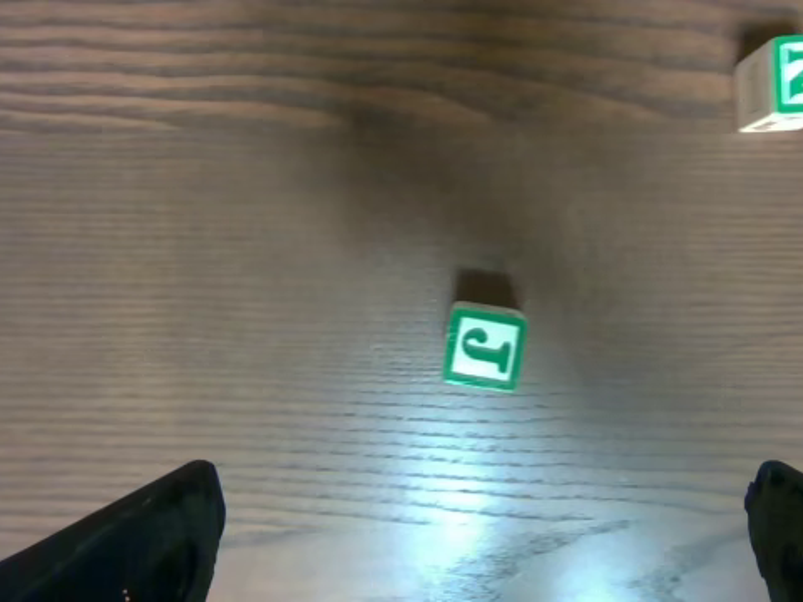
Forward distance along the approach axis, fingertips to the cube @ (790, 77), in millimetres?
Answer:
I'd say 151 mm.
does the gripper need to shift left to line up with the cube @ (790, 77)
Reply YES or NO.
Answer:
NO
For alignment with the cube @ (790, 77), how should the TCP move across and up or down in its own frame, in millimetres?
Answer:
Go 118 mm right and 59 mm up.
